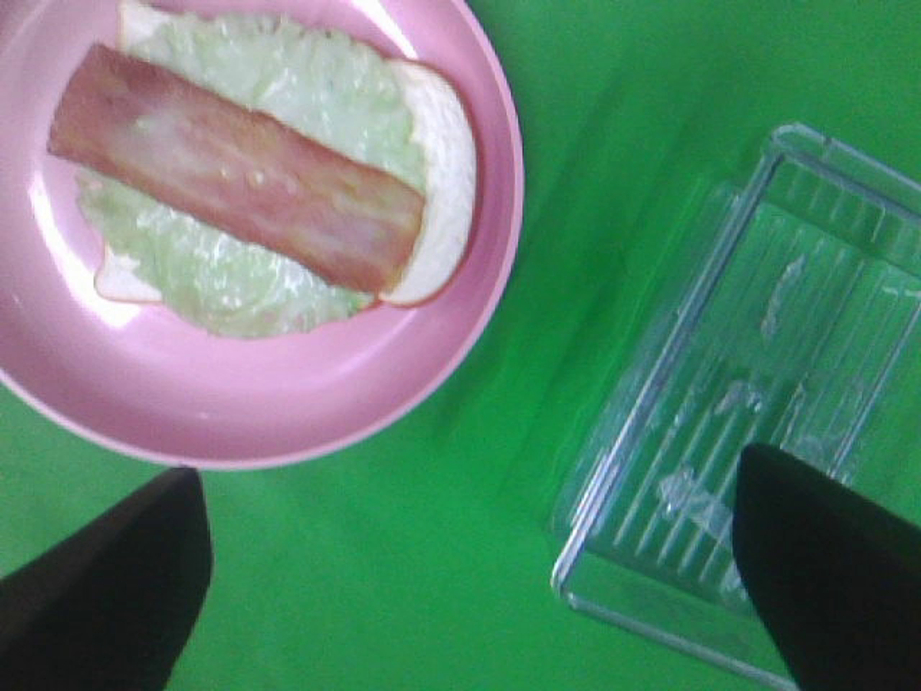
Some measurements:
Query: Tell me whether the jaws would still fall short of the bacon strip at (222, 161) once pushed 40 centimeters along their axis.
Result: no
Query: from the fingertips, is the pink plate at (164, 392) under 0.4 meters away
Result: yes
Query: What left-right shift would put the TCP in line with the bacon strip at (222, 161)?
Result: left: 8.1 centimeters
